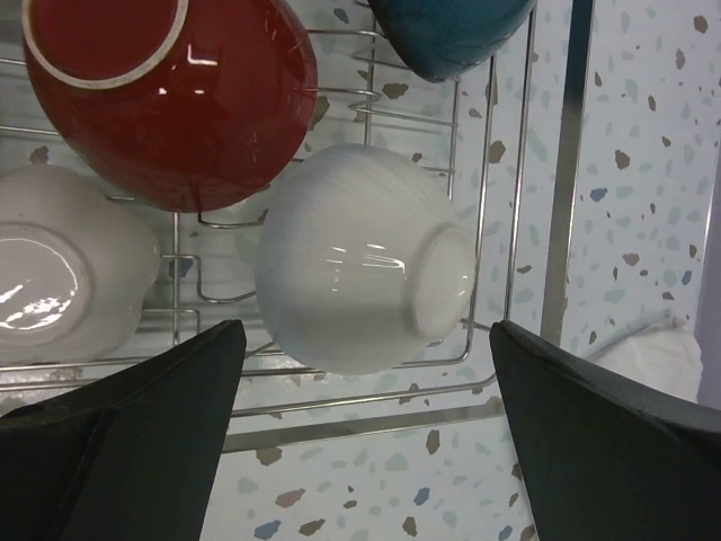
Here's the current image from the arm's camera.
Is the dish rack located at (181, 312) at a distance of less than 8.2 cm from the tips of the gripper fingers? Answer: no
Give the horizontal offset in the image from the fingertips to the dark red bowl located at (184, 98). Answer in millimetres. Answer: Estimate: 63 mm left.
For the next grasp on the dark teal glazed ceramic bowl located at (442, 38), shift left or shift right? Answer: I'm going with right.
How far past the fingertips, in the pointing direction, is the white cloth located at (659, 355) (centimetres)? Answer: Around 11.7 cm to go.
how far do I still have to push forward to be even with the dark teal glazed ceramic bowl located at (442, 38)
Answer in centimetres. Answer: About 13.0 cm along the axis.
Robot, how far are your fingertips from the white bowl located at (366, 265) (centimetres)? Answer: About 3.8 cm from the white bowl located at (366, 265).
